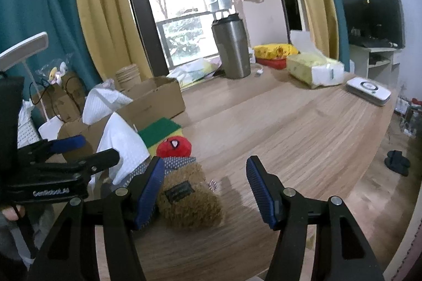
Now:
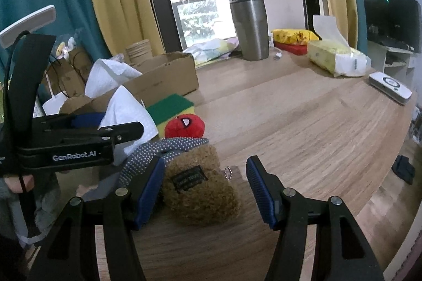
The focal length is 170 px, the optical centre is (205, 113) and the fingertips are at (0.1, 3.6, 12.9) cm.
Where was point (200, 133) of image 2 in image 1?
[187, 153]
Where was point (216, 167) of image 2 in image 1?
[201, 181]
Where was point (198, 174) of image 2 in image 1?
[186, 188]
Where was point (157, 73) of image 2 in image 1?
[146, 99]
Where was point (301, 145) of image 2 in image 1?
[278, 156]
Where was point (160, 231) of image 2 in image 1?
[158, 239]
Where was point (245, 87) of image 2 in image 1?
[228, 106]
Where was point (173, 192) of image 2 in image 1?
[166, 203]
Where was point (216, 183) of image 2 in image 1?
[202, 194]
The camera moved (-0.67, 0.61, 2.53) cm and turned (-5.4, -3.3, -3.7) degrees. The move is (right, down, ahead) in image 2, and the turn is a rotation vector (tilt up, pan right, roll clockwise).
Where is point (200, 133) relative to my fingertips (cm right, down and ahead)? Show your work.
In image 1: (187, 153)
Lens distortion: small
With the camera's turn undone = (187, 153) rotated by (5.4, 3.3, 3.7) degrees = (195, 135)
Shift in x = 195 − 200 = -5 px, too small to triangulate
Depth ≈ 18.4 cm
Right of the camera = (x − centre x) × depth / focal length = (200 − 205) × 18.4 / 170 = -0.5 cm
Down from the camera = (y − centre y) × depth / focal length = (133 − 113) × 18.4 / 170 = 2.2 cm
From the fingertips = (right, down, depth) − fingertips = (-0.5, 2.2, 18.4) − (0.1, 3.6, 12.9) = (-0.6, -1.4, 5.5) cm
Would the fingertips close on that exact spot? no
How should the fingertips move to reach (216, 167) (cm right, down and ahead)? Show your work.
In image 1: (201, 181)
Lens distortion: small
With the camera's turn undone = (201, 181) rotated by (5.4, 3.3, 3.7) degrees = (207, 163)
Shift in x = 207 − 216 = -9 px, too small to triangulate
Depth ≈ 12.9 cm
Right of the camera = (x − centre x) × depth / focal length = (216 − 205) × 12.9 / 170 = 0.8 cm
Down from the camera = (y − centre y) × depth / focal length = (167 − 113) × 12.9 / 170 = 4.1 cm
From the fingertips = (right, down, depth) − fingertips = (0.8, 4.1, 12.9) − (0.1, 3.6, 12.9) = (0.7, 0.5, 0.0) cm
Would the fingertips close on that exact spot? yes
